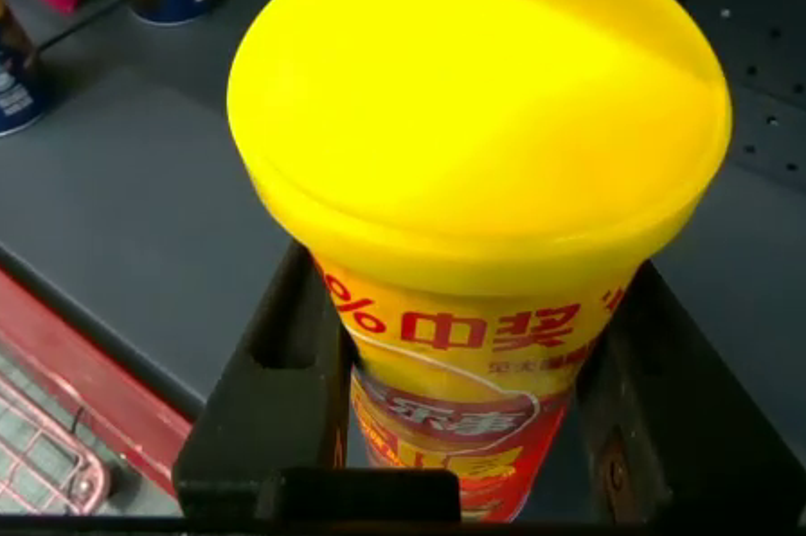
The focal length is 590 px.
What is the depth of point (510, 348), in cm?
7.6
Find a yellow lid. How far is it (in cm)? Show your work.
Location: (483, 117)
Endpoints: (229, 107), (729, 107)
Size in pixels = 729 - 229 = 500 px
Real size ≈ 6.0 cm
Depth = focal length · real size / size in pixels = 590 · 6.0 / 500 = 7.1 cm
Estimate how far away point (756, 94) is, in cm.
32.4
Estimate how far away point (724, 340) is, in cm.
29.3
